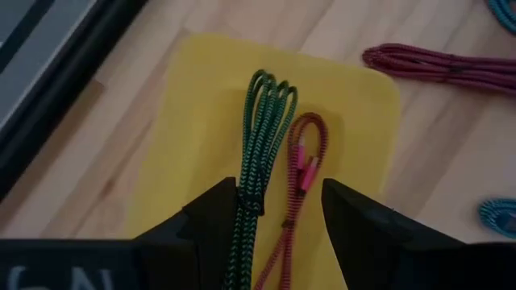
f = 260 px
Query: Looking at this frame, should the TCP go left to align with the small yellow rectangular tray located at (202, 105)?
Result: Yes
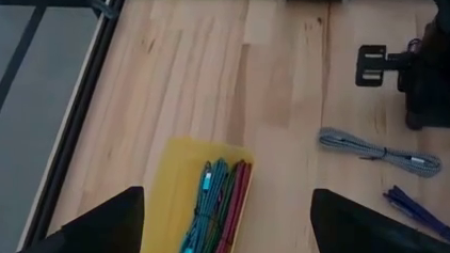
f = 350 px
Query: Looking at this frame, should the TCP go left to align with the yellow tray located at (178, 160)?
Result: Yes
